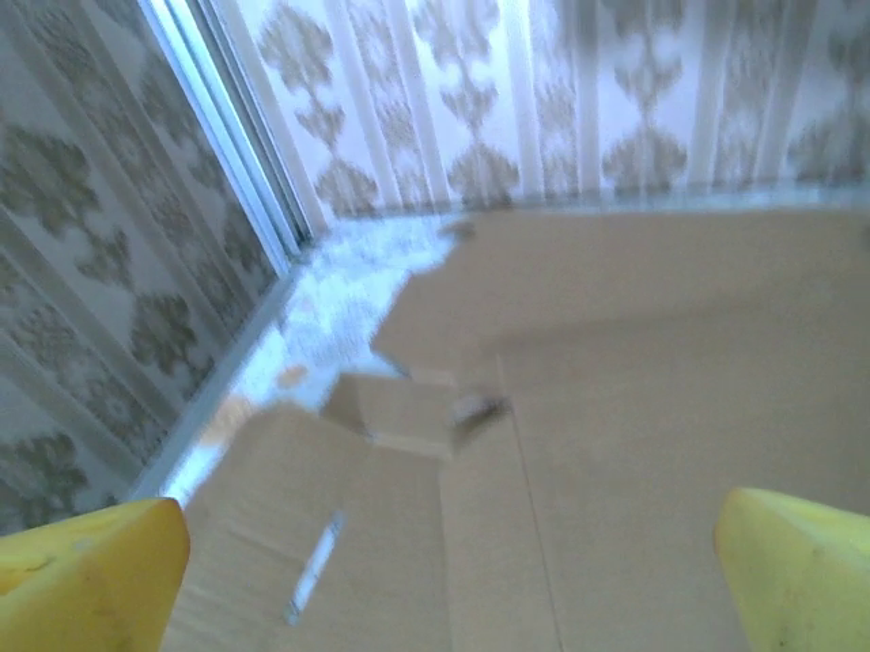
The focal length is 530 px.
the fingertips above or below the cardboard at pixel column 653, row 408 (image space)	below
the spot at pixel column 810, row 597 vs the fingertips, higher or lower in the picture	lower
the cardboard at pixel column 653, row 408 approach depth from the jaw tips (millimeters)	178
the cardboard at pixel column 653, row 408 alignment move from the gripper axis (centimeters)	12 to the right and 10 down
